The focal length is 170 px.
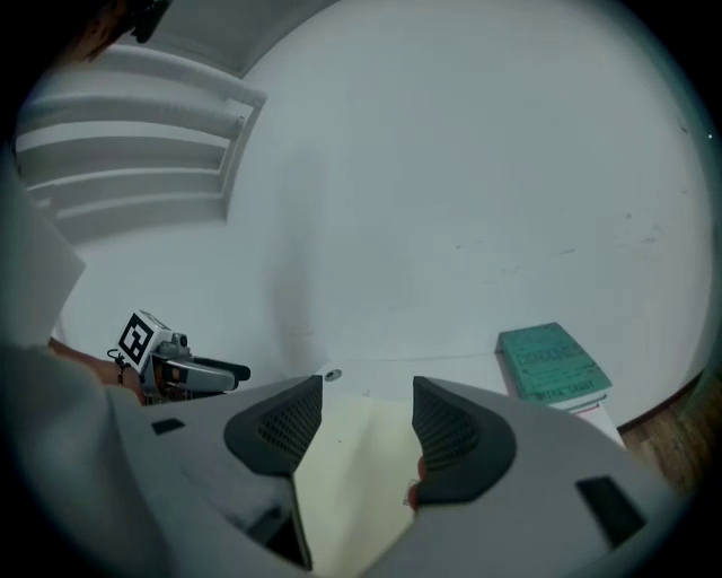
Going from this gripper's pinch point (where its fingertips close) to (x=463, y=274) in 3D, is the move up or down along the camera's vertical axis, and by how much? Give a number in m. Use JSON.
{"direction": "up", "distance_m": 0.090}

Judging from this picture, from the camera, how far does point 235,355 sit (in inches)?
29.13

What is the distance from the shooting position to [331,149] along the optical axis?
44.4cm

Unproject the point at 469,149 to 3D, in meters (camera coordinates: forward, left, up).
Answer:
(0.300, -0.257, 0.336)

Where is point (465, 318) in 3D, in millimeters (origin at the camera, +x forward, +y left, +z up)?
(414, -276, -79)

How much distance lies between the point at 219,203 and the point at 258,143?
0.449m

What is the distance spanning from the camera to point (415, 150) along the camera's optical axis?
355 millimetres

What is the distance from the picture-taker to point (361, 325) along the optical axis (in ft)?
1.855

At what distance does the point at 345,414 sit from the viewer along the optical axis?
1.011 ft

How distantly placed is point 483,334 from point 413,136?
0.560m

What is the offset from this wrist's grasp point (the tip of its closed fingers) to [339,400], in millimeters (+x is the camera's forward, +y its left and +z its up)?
(248, 48, -205)

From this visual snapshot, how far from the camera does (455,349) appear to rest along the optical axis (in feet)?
1.464

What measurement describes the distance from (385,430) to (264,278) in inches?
29.86

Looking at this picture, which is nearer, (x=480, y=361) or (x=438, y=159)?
(x=438, y=159)

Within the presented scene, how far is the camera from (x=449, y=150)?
0.321 m

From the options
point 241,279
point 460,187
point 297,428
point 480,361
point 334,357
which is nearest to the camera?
point 297,428

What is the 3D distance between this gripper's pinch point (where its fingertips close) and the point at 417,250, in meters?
0.386

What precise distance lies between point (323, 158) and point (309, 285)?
0.439 m

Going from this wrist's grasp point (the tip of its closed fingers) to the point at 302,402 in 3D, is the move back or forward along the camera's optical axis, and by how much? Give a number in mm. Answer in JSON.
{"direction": "back", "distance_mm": 32}

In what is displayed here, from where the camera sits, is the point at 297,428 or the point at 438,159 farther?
the point at 438,159

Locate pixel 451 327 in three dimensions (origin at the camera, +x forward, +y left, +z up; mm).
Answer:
(437, -248, -107)

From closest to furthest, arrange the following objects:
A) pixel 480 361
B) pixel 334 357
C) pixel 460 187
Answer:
pixel 460 187 → pixel 480 361 → pixel 334 357

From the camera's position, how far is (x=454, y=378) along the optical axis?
37.5cm

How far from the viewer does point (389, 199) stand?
0.420 metres

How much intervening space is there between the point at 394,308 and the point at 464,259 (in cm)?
23.6

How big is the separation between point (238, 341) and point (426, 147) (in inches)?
44.15
